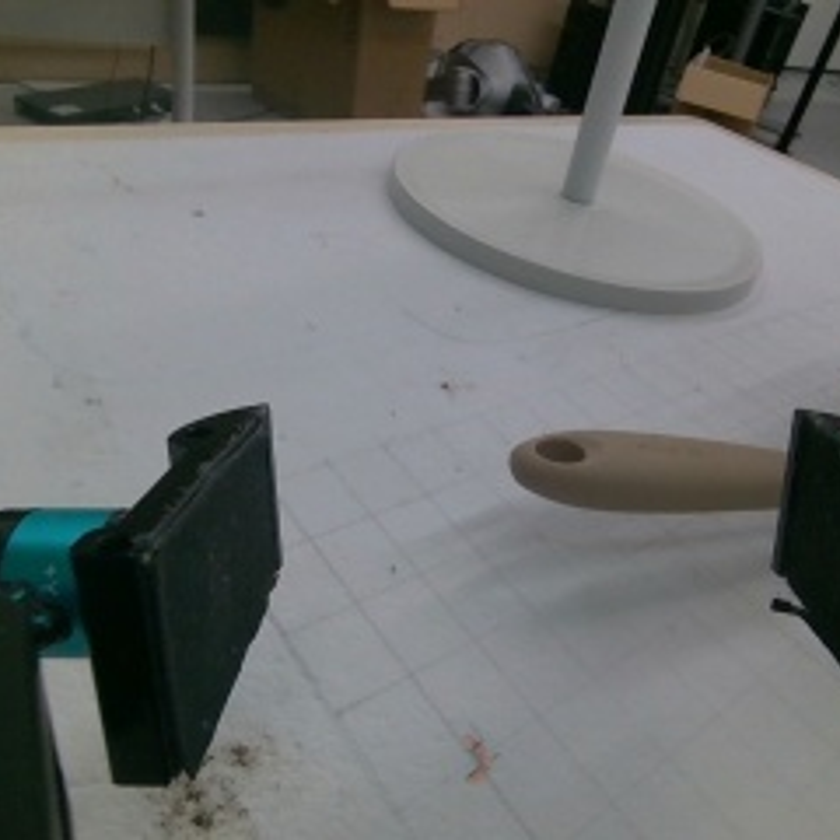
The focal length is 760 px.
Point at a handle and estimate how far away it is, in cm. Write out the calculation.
Location: (607, 470)
Edge pixels: (649, 435), (649, 509)
Size in pixels = 509 - 435 = 74 px
True size ~ 2.0 cm
Depth = focal length * true size / size in pixels = 760 * 2.0 / 74 = 20.5 cm
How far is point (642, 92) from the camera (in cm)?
275.4
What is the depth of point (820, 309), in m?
0.400
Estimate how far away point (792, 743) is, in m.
0.182
